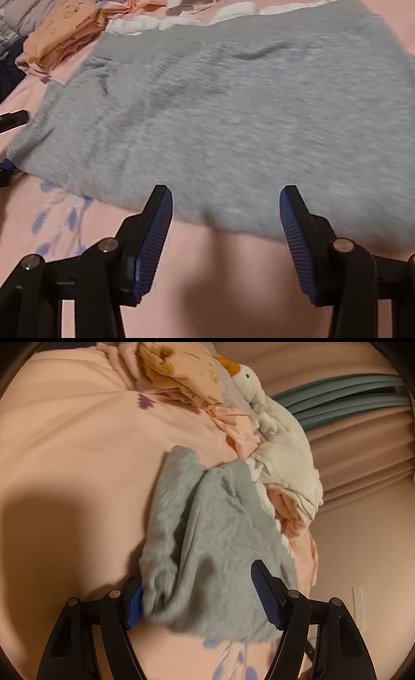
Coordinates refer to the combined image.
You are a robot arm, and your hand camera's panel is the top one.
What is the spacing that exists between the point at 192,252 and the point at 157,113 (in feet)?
0.34

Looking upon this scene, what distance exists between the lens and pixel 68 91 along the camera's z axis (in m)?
0.33

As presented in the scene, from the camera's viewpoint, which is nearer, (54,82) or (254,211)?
(254,211)

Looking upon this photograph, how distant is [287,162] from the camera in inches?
6.76

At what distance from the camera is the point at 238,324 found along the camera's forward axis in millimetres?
133

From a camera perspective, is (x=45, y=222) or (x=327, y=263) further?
(x=45, y=222)

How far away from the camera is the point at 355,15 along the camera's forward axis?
0.20 m

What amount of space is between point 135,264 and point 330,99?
174 mm

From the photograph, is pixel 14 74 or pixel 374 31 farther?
pixel 14 74

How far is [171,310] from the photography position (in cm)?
15.1

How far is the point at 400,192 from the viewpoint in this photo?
130 millimetres

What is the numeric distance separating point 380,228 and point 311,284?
0.284 ft

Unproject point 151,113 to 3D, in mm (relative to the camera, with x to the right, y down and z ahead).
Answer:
(-43, -41, 205)

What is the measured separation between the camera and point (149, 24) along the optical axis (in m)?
0.29

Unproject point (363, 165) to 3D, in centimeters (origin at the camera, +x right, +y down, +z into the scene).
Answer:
(9.6, 0.1, 15.1)

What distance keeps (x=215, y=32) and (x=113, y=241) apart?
0.23 metres

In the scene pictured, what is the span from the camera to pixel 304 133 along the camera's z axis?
179mm
